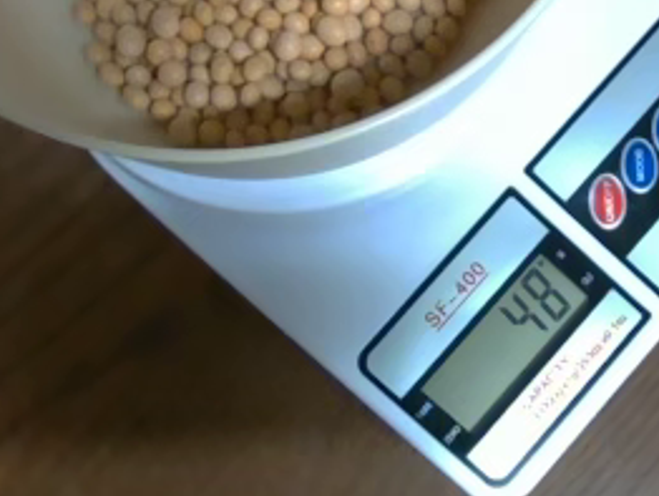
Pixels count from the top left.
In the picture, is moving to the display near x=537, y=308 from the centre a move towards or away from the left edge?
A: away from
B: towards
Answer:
A
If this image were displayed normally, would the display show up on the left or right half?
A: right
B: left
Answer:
A
